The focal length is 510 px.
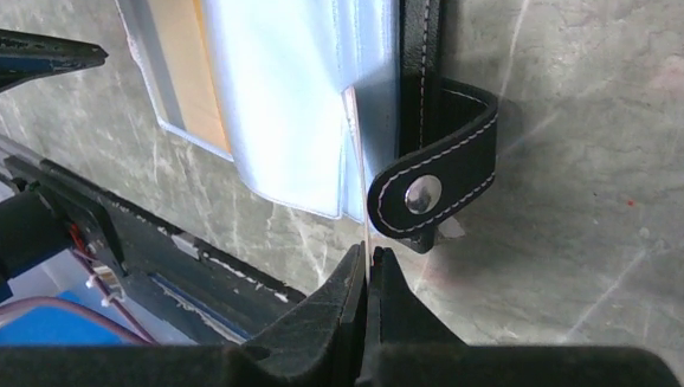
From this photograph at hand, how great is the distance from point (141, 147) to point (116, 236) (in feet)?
0.500

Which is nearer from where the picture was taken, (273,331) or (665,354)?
(273,331)

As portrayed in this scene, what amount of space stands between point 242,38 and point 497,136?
0.086m

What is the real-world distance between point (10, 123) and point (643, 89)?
0.539 meters

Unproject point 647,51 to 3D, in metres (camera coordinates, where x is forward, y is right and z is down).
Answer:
(0.098, 0.062, -0.029)

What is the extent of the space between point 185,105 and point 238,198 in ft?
0.182

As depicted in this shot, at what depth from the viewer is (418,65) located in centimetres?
13.2

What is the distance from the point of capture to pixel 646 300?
12.6 cm

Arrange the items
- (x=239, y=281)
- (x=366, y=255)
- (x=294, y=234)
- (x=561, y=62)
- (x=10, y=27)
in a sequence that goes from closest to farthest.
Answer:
1. (x=561, y=62)
2. (x=366, y=255)
3. (x=294, y=234)
4. (x=239, y=281)
5. (x=10, y=27)

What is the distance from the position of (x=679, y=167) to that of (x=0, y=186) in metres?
0.687

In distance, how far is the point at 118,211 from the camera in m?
0.396

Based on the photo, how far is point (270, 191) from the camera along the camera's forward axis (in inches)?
7.72

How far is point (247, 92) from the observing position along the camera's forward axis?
17.6cm

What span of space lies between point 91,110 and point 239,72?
0.656ft

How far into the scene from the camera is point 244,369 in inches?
1.45

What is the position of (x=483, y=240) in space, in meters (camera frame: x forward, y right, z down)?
(0.157, 0.044, 0.015)

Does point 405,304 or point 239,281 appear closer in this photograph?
point 405,304

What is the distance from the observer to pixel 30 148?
493 mm

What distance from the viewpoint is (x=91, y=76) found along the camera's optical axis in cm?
30.4

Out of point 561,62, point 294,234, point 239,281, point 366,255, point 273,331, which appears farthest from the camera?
point 239,281

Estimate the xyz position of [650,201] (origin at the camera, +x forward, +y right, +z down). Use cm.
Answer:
(11.3, 7.2, 0.2)

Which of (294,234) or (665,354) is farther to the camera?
(294,234)

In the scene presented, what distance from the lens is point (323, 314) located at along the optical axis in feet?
0.302
